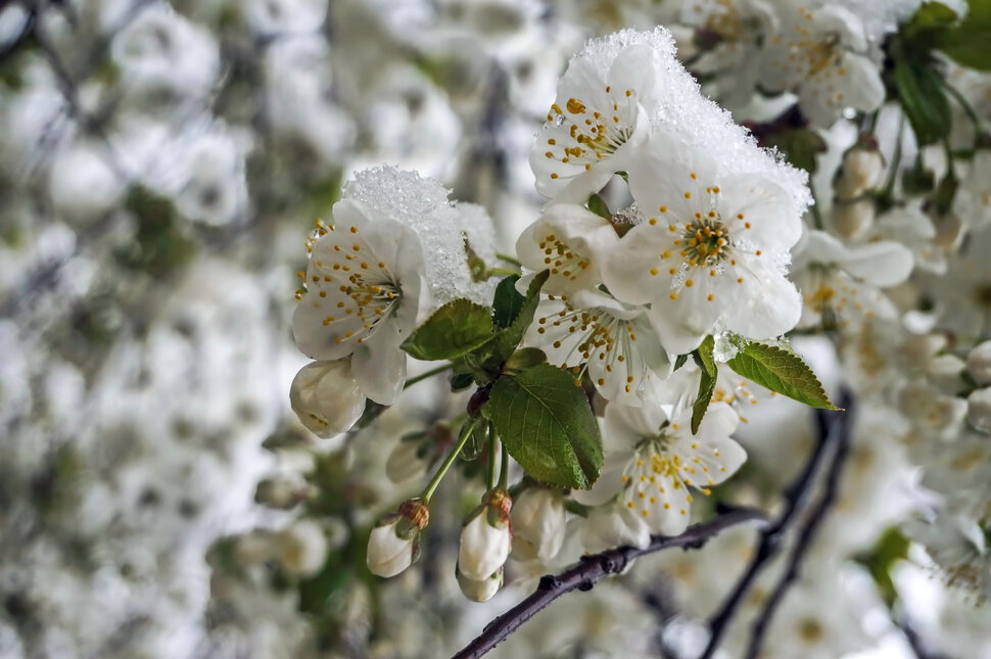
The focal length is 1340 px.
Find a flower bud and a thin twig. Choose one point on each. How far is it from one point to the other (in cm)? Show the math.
Flower bud: pixel (486, 536), depth ≈ 15.9 cm
Thin twig: pixel (597, 572), depth ≈ 17.1 cm
Offset across the image ≈ 1.5 cm
Depth offset = 17.1 - 15.9 = 1.2 cm
Distance = √(offset across the image² + depth offset²) = √(1.5² + 1.2²) = 1.9 cm
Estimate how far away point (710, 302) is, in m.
0.151
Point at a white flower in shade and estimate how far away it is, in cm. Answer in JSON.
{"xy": [706, 249], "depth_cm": 15.3}
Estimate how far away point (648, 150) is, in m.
0.152
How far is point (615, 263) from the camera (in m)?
0.150
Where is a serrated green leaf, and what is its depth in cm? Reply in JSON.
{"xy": [548, 426], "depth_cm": 15.4}
